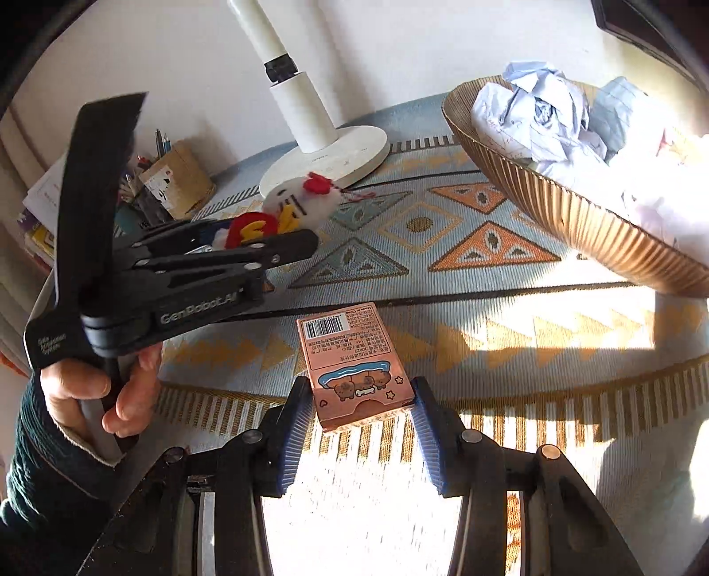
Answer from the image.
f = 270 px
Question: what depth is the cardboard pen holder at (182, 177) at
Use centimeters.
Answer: 32.5 centimeters

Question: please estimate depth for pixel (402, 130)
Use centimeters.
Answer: 28.1 centimeters

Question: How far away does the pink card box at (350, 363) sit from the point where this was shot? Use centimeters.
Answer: 11.6 centimeters

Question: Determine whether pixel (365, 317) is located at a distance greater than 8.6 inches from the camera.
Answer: No

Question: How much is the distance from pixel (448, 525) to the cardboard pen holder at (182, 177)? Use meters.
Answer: 0.501 meters

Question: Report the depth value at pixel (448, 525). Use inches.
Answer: 3.6 inches

